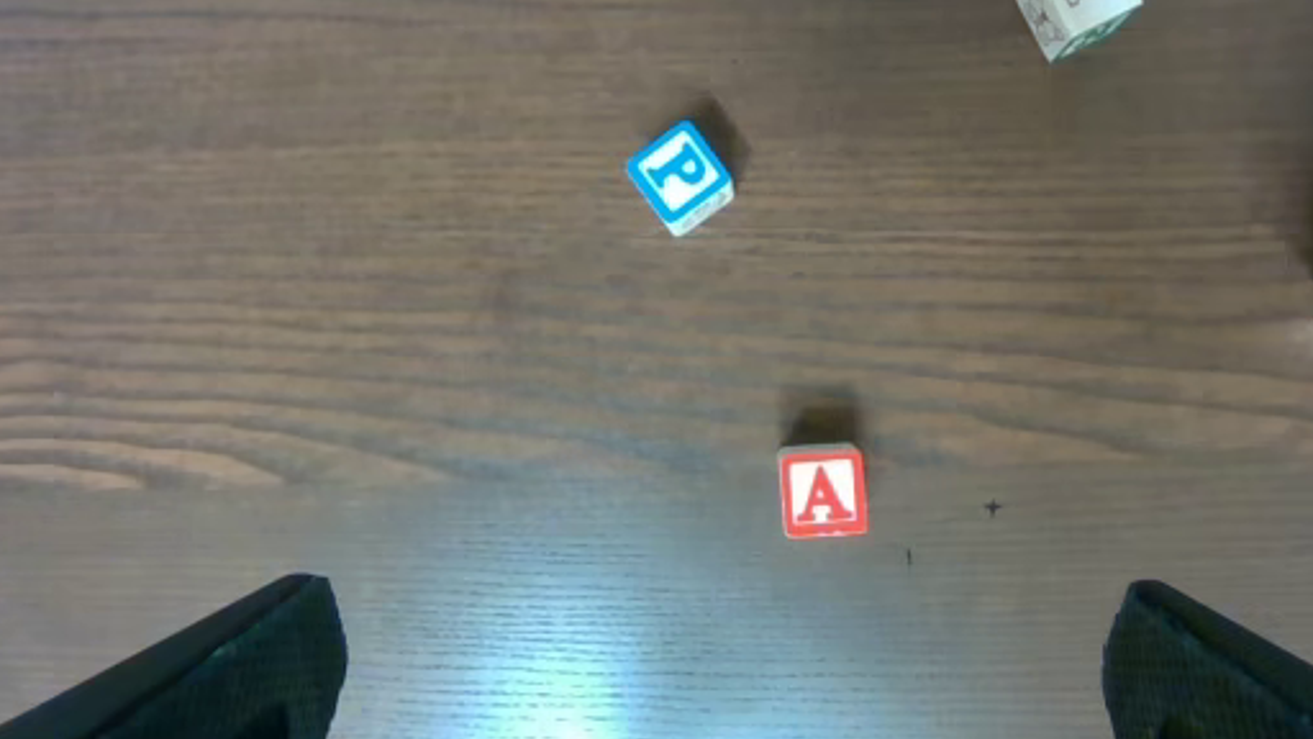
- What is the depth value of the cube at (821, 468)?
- 30.0 centimeters.
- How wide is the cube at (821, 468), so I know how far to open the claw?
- Best guess: 3.0 centimeters.
